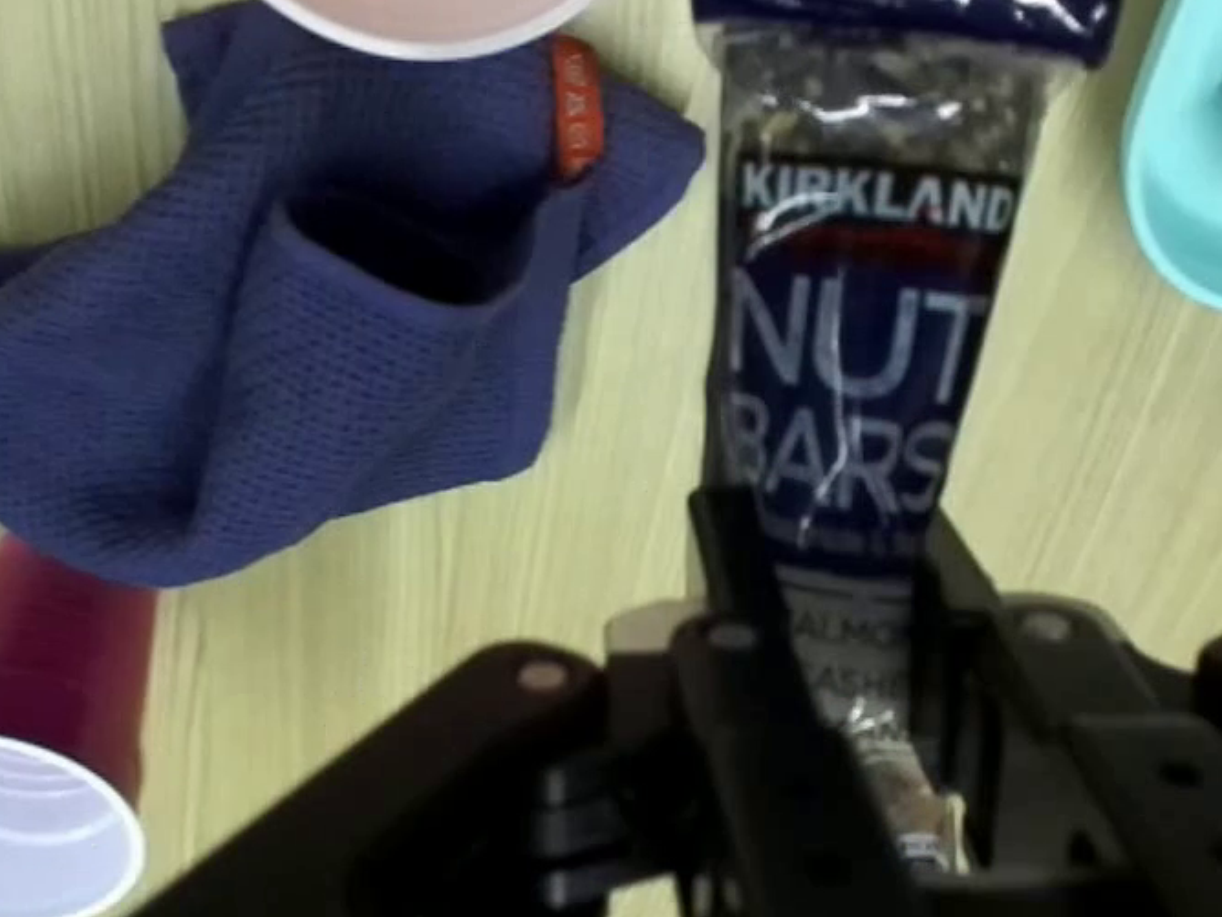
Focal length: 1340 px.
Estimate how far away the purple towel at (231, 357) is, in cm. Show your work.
Actual size ≈ 20.5 cm
Edges: (34, 545), (549, 54)
Apparent size = √((549 - 34)² + (545 - 54)²) = 712 px
Distance = focal length · actual size / apparent size = 1340 · 20.5 / 712 = 38.6 cm
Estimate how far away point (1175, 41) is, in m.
0.355
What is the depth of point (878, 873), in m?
0.087
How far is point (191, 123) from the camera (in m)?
0.384
